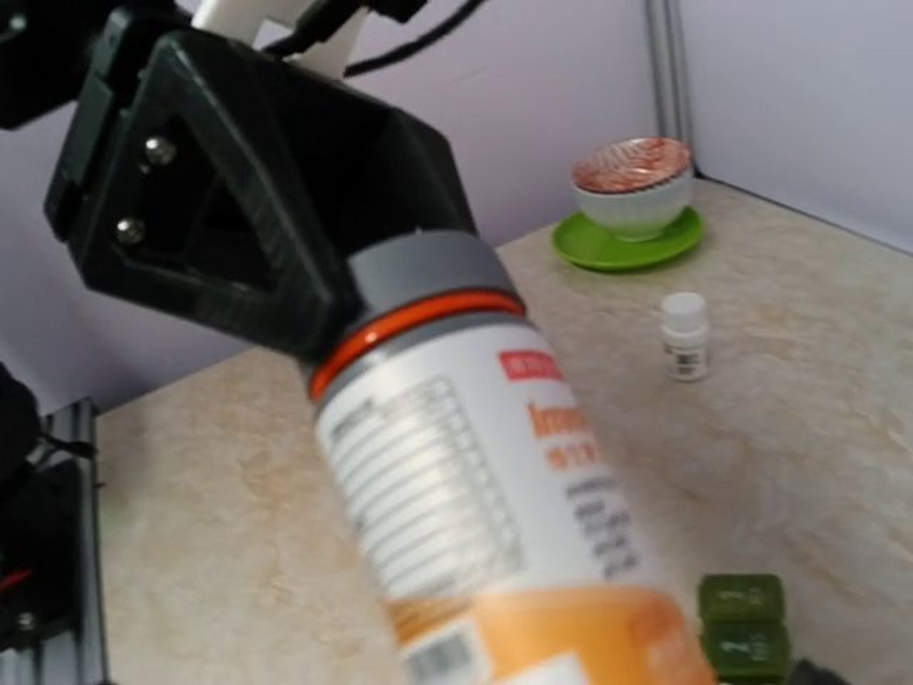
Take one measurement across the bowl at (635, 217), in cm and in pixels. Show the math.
Actual span: about 10.5 cm
Endpoints: (588, 216), (693, 199)
Span in the image = sqrt((693 - 588)^2 + (216 - 199)^2) = 106 px
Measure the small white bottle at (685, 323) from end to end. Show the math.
Actual span: about 6.4 cm
Endpoints: (685, 293), (685, 381)
Span in the image = 381 - 293 = 88 px
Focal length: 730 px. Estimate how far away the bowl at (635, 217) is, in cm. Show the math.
Depth = focal length * actual span / span in the image = 730 * 10.5 / 106 = 72.3 cm
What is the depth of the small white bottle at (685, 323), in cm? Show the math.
Depth = focal length * actual span / span in the image = 730 * 6.4 / 88 = 53.1 cm
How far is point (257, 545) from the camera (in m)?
0.468
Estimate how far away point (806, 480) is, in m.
0.408
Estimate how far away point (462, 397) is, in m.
0.126
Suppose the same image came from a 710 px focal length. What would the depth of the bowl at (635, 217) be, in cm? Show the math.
Depth = focal length * actual span / span in the image = 710 * 10.5 / 106 = 70.3 cm
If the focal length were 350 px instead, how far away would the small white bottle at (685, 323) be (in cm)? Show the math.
Depth = focal length * actual span / span in the image = 350 * 6.4 / 88 = 25.5 cm
